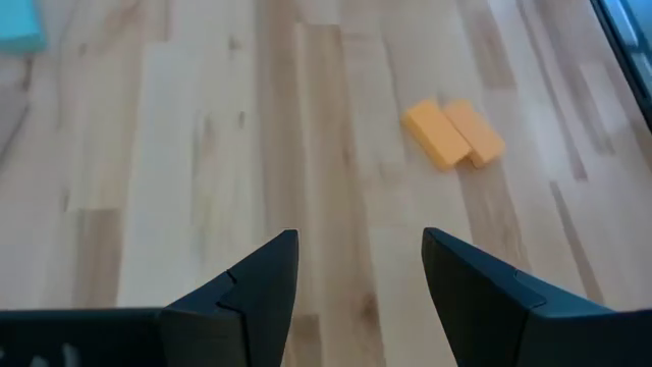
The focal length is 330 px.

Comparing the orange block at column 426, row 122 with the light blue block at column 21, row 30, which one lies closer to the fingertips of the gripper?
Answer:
The orange block.
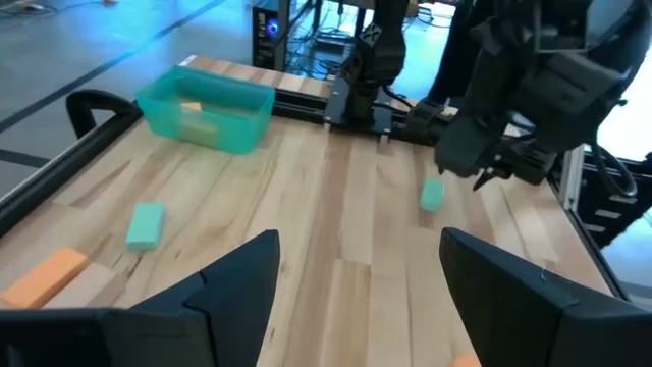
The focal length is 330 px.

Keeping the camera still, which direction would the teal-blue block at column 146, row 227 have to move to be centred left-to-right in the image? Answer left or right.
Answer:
Right.
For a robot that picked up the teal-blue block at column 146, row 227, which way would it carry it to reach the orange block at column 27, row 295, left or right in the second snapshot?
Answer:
Left.
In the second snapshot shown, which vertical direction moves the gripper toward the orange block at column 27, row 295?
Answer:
Down.
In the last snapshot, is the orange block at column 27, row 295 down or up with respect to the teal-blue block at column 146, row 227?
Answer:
Down.
